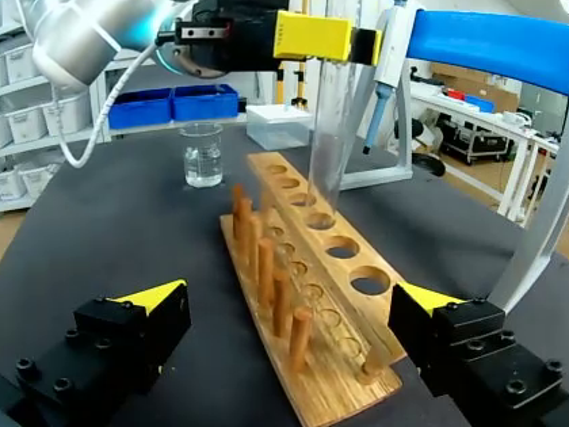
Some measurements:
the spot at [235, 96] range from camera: 65 inches.
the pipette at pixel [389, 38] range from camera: 11 inches.
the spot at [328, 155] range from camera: 6 inches.
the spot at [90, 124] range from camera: 63 inches.
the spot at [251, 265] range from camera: 9 inches.
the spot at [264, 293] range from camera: 8 inches.
